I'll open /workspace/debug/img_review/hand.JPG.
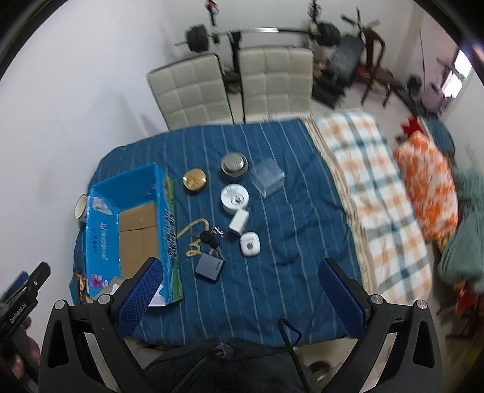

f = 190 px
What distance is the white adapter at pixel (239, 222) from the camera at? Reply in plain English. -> Roughly 44.2 cm.
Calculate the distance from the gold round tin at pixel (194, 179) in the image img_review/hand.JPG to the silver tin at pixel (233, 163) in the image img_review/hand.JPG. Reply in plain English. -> approx 12.3 cm
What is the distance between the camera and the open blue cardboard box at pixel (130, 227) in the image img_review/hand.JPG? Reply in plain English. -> Its depth is about 50.3 cm.
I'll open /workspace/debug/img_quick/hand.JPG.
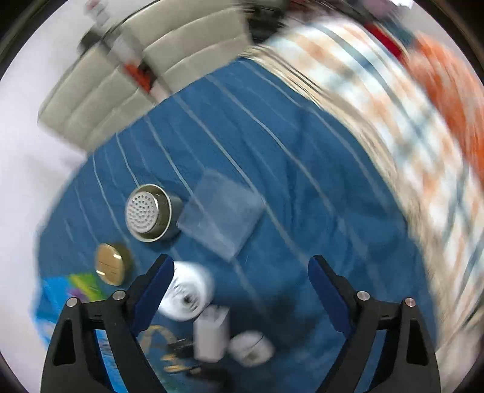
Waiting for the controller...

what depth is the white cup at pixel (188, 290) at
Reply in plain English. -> About 18.4 cm from the camera.
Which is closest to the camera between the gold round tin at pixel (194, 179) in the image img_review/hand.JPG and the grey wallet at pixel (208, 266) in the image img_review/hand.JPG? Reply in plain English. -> The grey wallet is closer.
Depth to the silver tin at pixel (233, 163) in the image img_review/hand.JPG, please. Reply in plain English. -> Its depth is about 50.7 cm.
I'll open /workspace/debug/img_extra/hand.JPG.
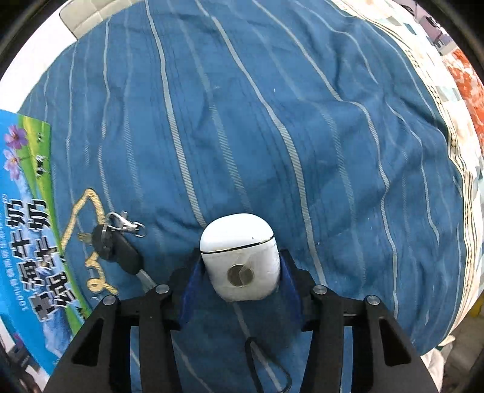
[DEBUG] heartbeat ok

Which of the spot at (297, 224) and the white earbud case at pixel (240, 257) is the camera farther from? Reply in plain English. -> The spot at (297, 224), it's more distant.
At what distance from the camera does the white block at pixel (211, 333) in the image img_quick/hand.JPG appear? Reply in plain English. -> It's roughly 16.8 cm from the lens.
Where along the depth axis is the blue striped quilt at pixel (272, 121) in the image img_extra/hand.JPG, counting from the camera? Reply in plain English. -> The blue striped quilt at pixel (272, 121) in the image img_extra/hand.JPG sits about 12.4 cm away.
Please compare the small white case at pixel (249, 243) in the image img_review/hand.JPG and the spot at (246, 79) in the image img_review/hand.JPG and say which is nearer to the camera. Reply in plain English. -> I'd say the small white case at pixel (249, 243) in the image img_review/hand.JPG.
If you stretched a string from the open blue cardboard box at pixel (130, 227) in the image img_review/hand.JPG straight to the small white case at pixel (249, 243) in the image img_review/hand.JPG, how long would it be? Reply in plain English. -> About 36.6 cm.
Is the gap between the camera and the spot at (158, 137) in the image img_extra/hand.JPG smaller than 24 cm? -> yep
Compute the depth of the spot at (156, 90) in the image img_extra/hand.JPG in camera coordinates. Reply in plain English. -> Estimated at 14.3 cm.
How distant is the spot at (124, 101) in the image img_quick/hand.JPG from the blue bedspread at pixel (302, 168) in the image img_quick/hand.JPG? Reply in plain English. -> Roughly 76.6 cm.
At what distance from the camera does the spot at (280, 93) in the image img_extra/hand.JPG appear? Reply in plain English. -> 13.8 cm.
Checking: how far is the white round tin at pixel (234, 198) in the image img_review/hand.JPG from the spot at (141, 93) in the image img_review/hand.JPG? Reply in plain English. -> The distance is about 124.8 cm.
